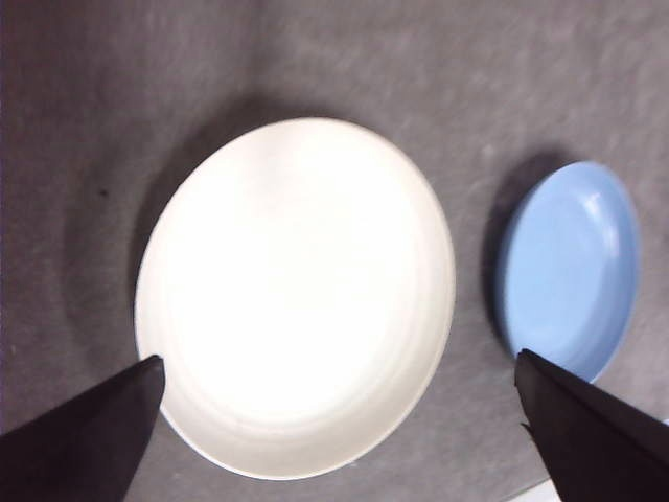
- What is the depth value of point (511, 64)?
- 38.0cm
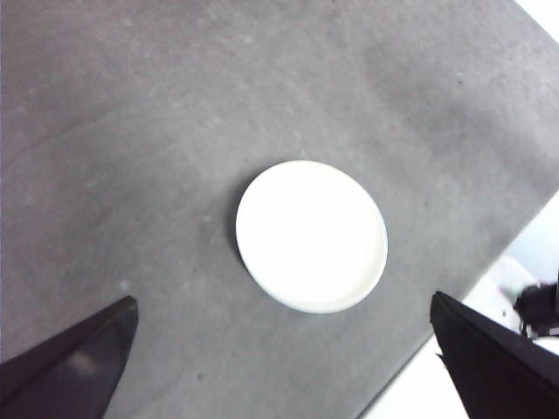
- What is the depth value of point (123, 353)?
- 11.3cm
